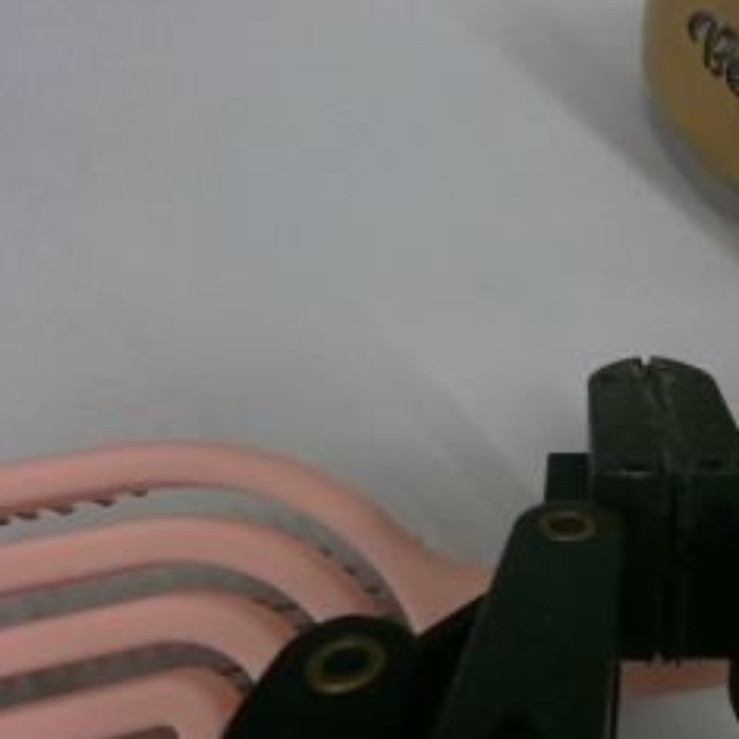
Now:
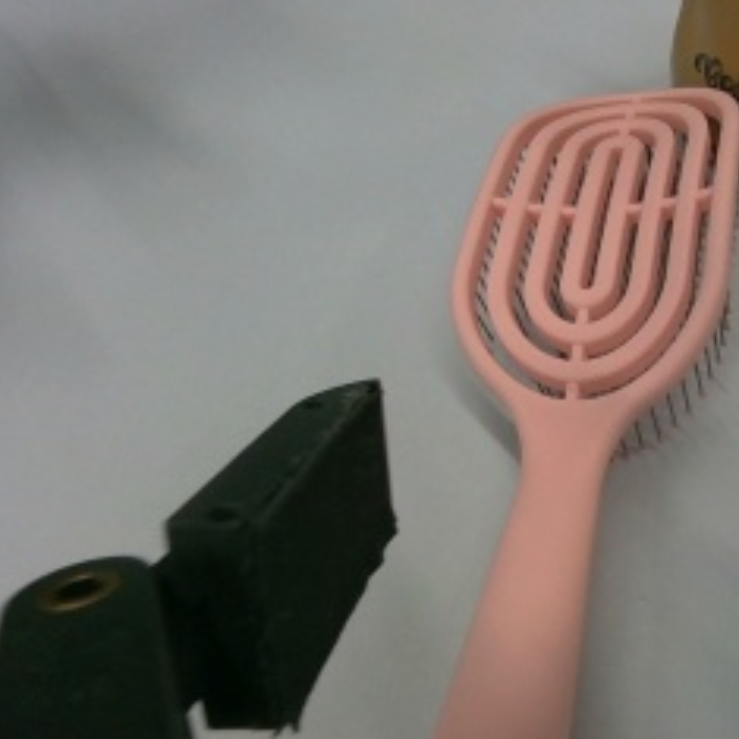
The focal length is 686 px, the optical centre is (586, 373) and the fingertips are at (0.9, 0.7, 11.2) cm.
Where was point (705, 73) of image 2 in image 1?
[706, 48]
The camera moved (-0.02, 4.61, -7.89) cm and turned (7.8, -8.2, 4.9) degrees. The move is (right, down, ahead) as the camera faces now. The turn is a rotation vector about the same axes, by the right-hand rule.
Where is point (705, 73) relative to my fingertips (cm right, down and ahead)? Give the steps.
Same point in image 1: (706, 48)
Lens distortion: small
With the camera's turn undone = (706, 48) rotated by (-7.8, 8.2, -4.9) degrees = (777, 135)
Disparity in x = 777 - 705 = 72 px
Pixels from centre = 777 - 586 = 191 px
Depth = (focal length × move right - pixels from centre × move ahead) / disparity = (686 × (-0.02) - 191 × (-7.89)) / 72 = (-13.72 - (-1506.99)) / 72 = 1493.27 / 72 = 20.7 cm
Right of the camera = (x - centre x) × depth / focal length = (705 - 586) × 20.7 / 686 = 3.6 cm
Down from the camera = (y - centre y) × depth / focal length = (73 - 373) × 20.7 / 686 = -9.1 cm
Offset = (right, down, depth) - fingertips = (3.6, -9.1, 20.7) - (0.9, 0.7, 11.2) = (2.7, -9.8, 9.5) cm
Is that point where the fingertips would close? no
